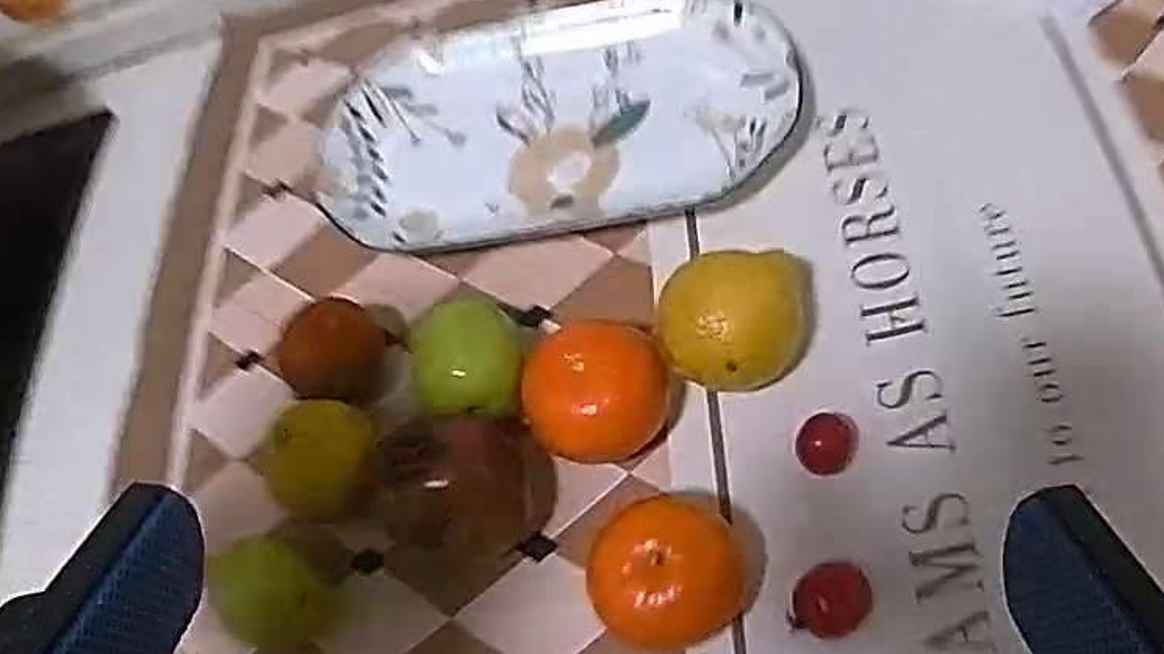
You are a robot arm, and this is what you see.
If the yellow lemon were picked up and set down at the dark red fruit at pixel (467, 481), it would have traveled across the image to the left.
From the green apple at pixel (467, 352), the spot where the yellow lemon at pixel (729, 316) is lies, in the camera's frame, 0.115 m right, 0.019 m up and 0.026 m back.
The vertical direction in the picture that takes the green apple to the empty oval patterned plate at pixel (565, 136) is up.
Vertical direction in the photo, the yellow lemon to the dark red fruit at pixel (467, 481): down.
